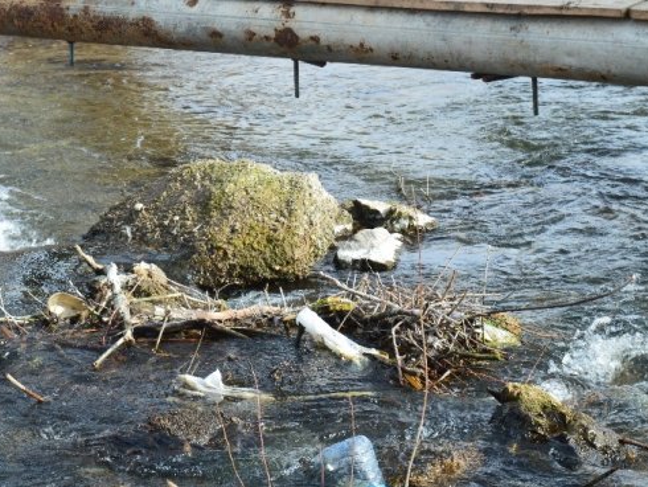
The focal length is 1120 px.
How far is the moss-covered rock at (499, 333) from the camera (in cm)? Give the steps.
Opposite edges: (480, 330), (522, 330)
True span ≈ 25.3 cm
Span in pixels = 522 − 480 = 42 px
Distance from the camera = focal length × true span ÷ span in pixels = 1120 × 25.3 ÷ 42 = 674.7 cm
